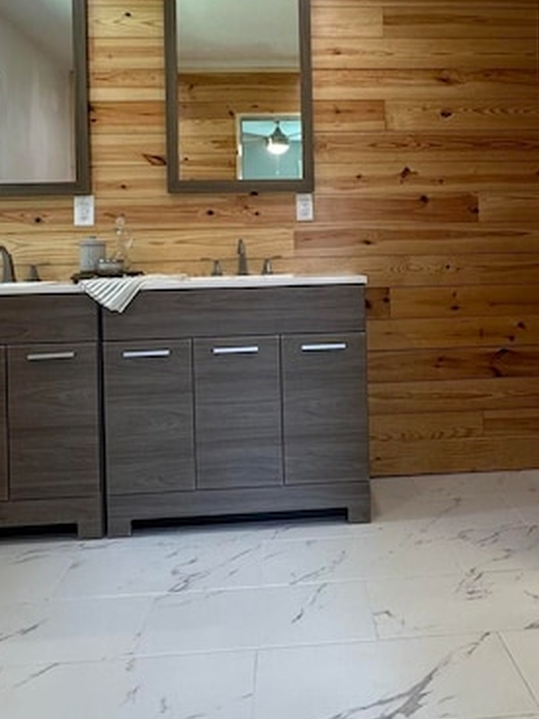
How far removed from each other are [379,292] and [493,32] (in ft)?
4.30

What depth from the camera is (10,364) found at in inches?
94.1

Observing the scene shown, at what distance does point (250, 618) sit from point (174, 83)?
2.09 metres

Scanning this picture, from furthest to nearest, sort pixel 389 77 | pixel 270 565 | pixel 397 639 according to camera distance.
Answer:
pixel 389 77, pixel 270 565, pixel 397 639

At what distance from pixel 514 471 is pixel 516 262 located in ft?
3.11

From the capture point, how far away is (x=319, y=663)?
1689 mm

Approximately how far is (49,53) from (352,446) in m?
2.11

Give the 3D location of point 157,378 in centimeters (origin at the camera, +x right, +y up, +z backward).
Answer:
(-39, -3, -239)

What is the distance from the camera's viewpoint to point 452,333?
2.84 meters

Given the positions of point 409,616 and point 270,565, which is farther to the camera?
point 270,565

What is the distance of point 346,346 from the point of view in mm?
2383

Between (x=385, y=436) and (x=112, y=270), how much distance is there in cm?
140

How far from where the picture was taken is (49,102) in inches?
106

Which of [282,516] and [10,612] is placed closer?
[10,612]

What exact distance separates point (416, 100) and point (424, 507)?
174cm

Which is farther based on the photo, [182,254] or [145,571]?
[182,254]

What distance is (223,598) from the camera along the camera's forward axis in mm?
2023

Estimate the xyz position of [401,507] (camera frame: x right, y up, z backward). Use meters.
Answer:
(0.54, -0.55, -2.61)

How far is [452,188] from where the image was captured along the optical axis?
2.72 meters

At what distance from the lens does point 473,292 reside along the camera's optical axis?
2805 millimetres

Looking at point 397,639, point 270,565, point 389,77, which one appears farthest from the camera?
point 389,77

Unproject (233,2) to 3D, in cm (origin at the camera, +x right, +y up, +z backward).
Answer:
(-16, 161, -259)

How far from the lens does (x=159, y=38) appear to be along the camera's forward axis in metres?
2.64
